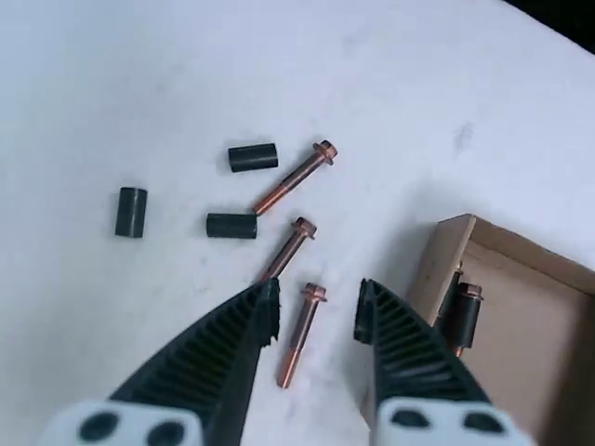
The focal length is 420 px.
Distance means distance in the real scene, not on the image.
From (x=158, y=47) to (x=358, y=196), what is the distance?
178mm

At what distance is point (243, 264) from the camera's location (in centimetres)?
29.0

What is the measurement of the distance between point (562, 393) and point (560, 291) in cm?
7.2

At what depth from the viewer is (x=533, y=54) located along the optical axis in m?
0.325

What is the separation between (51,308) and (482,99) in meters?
0.337

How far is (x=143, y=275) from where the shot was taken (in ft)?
0.930

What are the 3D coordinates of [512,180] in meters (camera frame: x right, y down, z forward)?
(0.153, -0.032, 0.313)

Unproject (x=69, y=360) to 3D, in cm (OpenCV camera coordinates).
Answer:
(-15.4, 9.0, 27.4)

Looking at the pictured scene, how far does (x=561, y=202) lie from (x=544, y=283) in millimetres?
64

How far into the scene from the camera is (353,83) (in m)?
0.310

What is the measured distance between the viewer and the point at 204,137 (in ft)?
0.972

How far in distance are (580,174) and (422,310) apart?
175mm

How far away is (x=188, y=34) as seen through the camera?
303mm

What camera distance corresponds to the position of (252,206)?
0.294 metres

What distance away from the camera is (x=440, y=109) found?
313 mm

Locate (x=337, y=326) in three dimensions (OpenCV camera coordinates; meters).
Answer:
(0.022, 0.072, 0.292)

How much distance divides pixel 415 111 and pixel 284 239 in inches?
5.35

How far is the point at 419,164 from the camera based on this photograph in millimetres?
308
